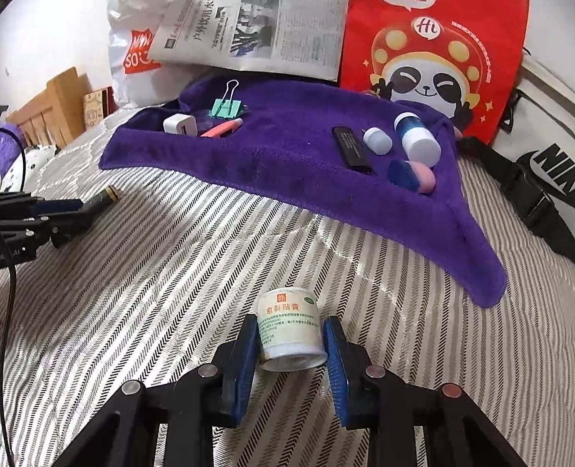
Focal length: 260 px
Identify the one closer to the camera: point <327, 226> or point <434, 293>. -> Point <434, 293> is closest.
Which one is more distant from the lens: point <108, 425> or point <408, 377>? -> point <408, 377>
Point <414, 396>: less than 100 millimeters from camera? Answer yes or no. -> Yes
